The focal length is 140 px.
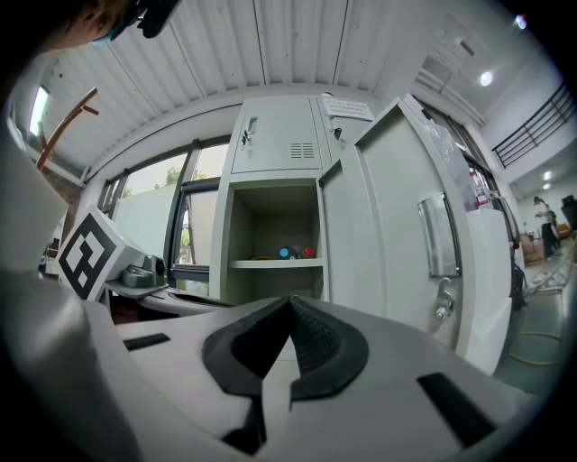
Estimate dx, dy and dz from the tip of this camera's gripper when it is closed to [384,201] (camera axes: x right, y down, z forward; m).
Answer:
(0.147, -0.095, 0.072)

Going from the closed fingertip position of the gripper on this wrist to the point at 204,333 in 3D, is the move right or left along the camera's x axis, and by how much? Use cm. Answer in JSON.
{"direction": "left", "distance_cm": 3.1}

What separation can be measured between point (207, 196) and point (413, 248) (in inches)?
60.23

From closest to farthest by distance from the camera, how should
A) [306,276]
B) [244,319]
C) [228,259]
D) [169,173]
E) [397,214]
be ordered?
[244,319]
[397,214]
[228,259]
[306,276]
[169,173]

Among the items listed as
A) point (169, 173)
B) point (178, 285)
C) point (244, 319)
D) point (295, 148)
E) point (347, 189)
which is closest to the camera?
point (244, 319)

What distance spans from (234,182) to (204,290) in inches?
46.93

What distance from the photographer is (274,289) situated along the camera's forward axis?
67.4 centimetres

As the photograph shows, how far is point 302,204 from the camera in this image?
1.831 feet

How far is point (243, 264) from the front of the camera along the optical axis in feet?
1.141

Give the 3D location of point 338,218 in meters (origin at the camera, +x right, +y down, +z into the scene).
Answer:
(0.106, -0.024, 0.293)

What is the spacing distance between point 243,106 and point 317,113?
322mm

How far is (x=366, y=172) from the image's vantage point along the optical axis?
20.3 cm

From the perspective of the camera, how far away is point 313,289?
597 millimetres

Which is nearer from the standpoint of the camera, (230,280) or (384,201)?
(384,201)

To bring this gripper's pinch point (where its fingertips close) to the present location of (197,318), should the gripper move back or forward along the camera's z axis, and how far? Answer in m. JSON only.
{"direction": "back", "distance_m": 0.051}

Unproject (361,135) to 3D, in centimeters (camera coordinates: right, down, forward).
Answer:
(12.6, -16.7, 19.8)

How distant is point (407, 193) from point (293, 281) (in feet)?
2.108

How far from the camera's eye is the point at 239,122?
423 mm

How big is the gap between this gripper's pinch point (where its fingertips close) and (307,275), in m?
0.623

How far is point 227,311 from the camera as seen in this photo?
0.230 ft

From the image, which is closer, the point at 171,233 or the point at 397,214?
the point at 397,214

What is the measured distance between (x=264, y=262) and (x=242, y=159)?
30.8 centimetres

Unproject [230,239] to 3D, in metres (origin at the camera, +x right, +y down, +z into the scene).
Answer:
(-0.166, 0.028, 0.355)

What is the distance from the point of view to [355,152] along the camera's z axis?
0.216 meters

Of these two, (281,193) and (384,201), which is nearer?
(384,201)

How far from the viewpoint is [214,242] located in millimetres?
311

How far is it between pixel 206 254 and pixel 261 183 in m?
1.121
